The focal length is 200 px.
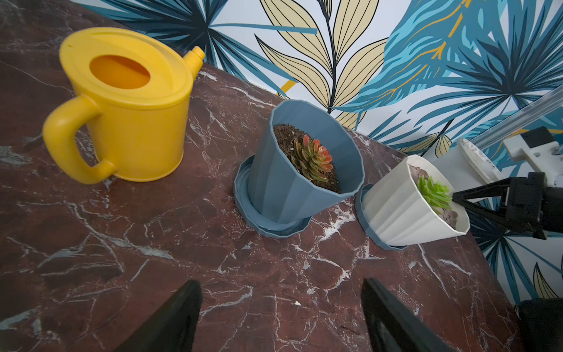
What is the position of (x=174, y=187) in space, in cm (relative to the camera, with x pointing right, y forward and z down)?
(-13.9, 25.7, 1.6)

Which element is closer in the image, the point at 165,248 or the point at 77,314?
the point at 77,314

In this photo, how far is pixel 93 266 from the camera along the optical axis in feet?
0.611

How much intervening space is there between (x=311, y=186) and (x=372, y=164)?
40.0 centimetres

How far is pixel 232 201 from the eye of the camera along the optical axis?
28.6cm

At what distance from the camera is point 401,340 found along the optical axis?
6.6cm

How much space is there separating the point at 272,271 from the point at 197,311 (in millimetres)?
182

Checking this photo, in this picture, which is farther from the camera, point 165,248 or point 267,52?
point 267,52

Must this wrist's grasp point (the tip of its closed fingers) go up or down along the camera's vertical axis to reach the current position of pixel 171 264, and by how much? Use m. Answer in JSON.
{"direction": "down", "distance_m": 0.040}

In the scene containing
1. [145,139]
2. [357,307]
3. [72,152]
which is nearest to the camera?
[72,152]

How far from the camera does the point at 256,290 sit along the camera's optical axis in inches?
9.49

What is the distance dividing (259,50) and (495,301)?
0.789m

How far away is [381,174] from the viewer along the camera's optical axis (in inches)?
20.71

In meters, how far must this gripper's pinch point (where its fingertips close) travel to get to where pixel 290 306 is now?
0.188

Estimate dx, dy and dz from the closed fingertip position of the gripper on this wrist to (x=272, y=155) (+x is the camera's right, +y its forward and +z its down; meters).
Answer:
(-0.009, 0.110, -0.069)

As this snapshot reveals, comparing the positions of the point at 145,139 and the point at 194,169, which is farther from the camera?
the point at 194,169

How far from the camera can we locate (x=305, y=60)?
455 mm

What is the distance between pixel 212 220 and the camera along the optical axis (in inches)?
10.20

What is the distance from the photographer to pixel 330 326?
0.261 m

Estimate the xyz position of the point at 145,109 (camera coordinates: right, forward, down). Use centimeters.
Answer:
(-11.5, 16.6, -5.2)

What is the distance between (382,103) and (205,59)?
0.472 metres

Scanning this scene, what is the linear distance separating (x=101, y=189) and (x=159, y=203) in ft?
0.196

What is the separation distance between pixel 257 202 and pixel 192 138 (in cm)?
14.4

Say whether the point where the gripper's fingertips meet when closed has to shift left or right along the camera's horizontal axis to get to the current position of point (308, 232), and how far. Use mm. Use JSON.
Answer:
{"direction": "right", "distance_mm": 44}

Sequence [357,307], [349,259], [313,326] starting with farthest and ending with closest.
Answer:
[349,259], [357,307], [313,326]

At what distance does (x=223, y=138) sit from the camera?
336 millimetres

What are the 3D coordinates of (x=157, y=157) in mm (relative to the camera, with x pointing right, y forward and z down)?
(-139, 222, -19)
